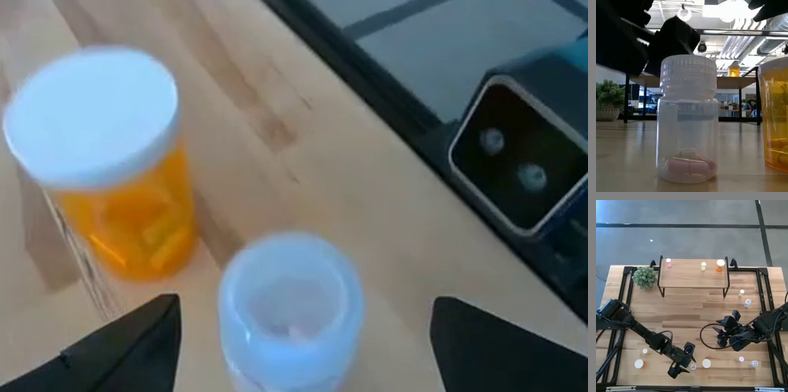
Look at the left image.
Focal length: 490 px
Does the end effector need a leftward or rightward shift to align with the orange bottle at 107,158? left
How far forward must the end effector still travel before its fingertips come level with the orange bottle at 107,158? 2.1 centimeters
